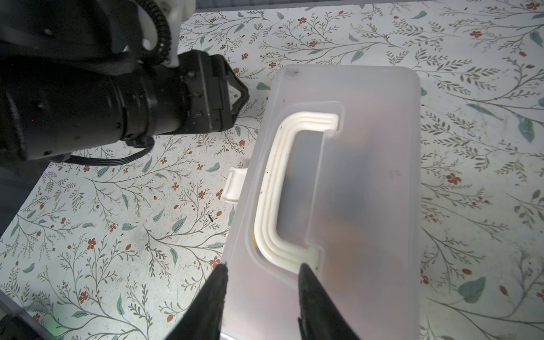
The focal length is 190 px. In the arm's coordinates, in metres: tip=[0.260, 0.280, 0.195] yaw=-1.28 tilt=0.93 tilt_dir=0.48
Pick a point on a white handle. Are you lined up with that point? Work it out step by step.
White handle: pixel (288, 255)
Where the gripper would land, going straight down: (279, 270)
Offset right in the picture: about 0.008 m
Offset up in the picture: about 0.009 m
Picture right, in the arm's axes = (cos(yaw), sin(yaw)) = (cos(-1.28), sin(-1.28)) = (0.287, -0.958)
Picture up, in the arm's axes = (-sin(yaw), cos(yaw)) = (0.958, 0.287)
Move = offset right * picture right + offset up * picture up = 0.008 * (0.287, -0.958) + 0.009 * (0.958, 0.287) = (0.011, -0.005) m
New position = tip + move = (0.260, 0.280) + (0.011, -0.005) = (0.271, 0.275) m
Length of the move = sqrt(0.011^2 + (-0.005)^2) = 0.012 m
Lined up (within 0.02 m)? 0.012 < 0.02, so yes
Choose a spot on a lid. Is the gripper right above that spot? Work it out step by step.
Lid: pixel (337, 105)
Where the gripper would land, going straight down: (279, 270)
Offset right in the picture: about 0.063 m
Offset up in the picture: about 0.131 m
Picture right, in the arm's axes = (cos(yaw), sin(yaw)) = (cos(-1.28), sin(-1.28)) = (0.287, -0.958)
Picture up, in the arm's axes = (-sin(yaw), cos(yaw)) = (0.958, 0.287)
Move = offset right * picture right + offset up * picture up = 0.063 * (0.287, -0.958) + 0.131 * (0.958, 0.287) = (0.144, -0.023) m
New position = tip + move = (0.260, 0.280) + (0.144, -0.023) = (0.404, 0.257) m
Length of the move = sqrt(0.144^2 + (-0.023)^2) = 0.146 m
Lined up (within 0.02 m)? 0.146 >= 0.02, so no
